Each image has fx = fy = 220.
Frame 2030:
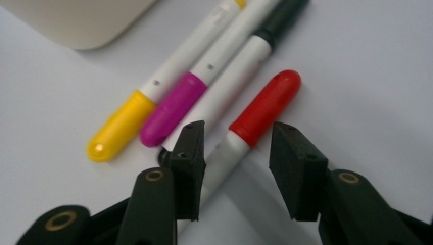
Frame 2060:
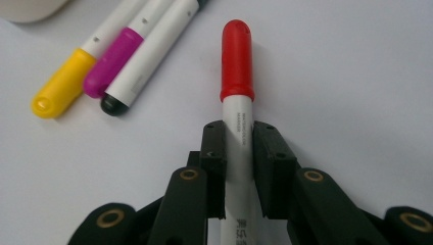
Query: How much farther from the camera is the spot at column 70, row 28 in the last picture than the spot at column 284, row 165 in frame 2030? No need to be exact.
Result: 8 cm
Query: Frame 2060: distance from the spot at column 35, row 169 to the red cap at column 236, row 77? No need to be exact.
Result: Around 13 cm
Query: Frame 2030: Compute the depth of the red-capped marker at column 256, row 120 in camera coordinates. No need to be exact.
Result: Around 11 cm
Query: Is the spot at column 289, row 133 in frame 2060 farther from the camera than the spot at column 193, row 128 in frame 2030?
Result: Yes
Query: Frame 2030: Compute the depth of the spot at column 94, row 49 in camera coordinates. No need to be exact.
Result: Around 16 cm
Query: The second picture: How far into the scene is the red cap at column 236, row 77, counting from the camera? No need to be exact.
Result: Around 10 cm
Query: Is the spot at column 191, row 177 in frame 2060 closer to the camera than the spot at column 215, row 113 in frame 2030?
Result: Yes
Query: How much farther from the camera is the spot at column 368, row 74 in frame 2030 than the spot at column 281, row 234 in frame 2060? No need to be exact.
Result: 3 cm
